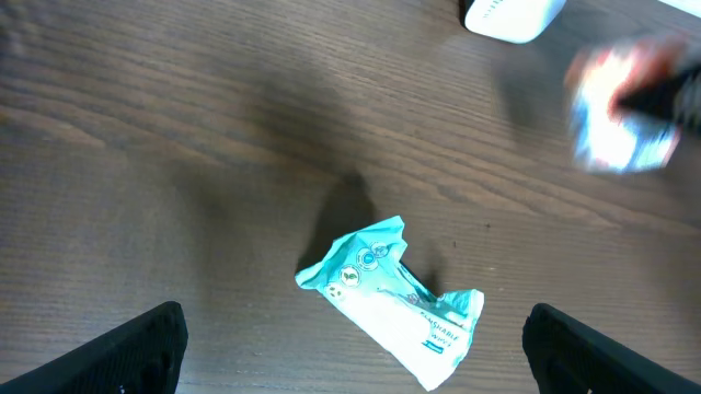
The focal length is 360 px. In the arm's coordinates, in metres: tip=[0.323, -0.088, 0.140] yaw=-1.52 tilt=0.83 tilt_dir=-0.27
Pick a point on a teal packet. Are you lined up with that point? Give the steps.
Teal packet: at (420, 324)
Spot straight below the gripper: (276, 318)
Offset right in the picture: about 0.079 m
Offset up in the picture: about -0.002 m
Picture right, in the arm's axes = (cos(yaw), sin(yaw)) = (cos(-1.52), sin(-1.52)) = (0.051, -0.999)
Picture up, in the arm's axes = (-sin(yaw), cos(yaw)) = (0.999, 0.051)
Move = offset right * picture right + offset up * picture up = 0.079 * (0.051, -0.999) + (-0.002) * (0.999, 0.051) = (0.002, -0.079) m
Goal = tip + move = (0.323, -0.088) + (0.002, -0.079) = (0.325, -0.167) m
Distance to move = sqrt(0.002^2 + (-0.079)^2) = 0.079 m
Lined up (within 0.02 m)? 0.079 >= 0.02, so no
